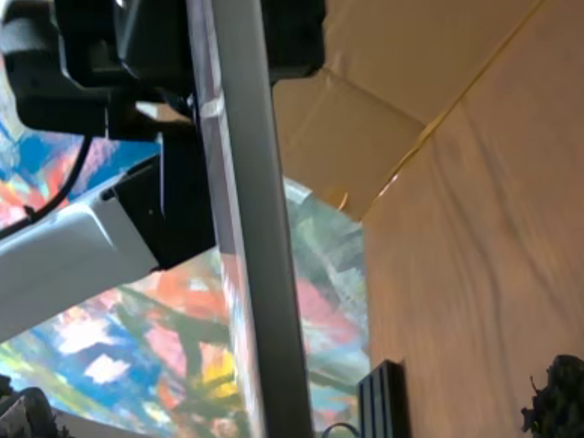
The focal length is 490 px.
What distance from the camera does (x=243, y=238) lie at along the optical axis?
7.9 centimetres

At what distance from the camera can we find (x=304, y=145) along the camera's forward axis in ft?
2.683

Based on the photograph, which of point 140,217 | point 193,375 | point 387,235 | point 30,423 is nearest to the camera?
point 30,423

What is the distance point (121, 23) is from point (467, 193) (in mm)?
520

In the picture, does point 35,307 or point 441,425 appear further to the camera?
point 441,425

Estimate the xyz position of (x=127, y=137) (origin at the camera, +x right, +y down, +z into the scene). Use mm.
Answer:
(-94, -46, 278)

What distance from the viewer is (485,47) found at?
2.244 ft

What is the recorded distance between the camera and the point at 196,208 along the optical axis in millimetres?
272

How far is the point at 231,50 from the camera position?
0.077 m

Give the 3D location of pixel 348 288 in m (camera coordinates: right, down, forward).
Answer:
(0.118, 0.146, 1.027)

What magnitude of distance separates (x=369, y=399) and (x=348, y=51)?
47.2 centimetres

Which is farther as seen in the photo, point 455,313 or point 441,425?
point 455,313

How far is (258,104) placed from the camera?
0.256 feet

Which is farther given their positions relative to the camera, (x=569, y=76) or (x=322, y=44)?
(x=569, y=76)

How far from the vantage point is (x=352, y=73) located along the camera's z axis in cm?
72.9

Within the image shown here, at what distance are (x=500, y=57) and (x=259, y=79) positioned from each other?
690 millimetres

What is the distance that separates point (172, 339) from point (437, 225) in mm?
803

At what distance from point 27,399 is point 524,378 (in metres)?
0.404

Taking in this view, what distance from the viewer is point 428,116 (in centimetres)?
75.9

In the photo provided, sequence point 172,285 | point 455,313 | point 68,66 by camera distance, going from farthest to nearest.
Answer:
point 172,285
point 455,313
point 68,66

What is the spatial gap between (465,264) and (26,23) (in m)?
0.461

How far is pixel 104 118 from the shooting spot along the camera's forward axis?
269 mm

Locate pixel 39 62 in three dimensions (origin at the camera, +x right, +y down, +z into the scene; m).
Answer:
(-0.128, -0.080, 0.247)
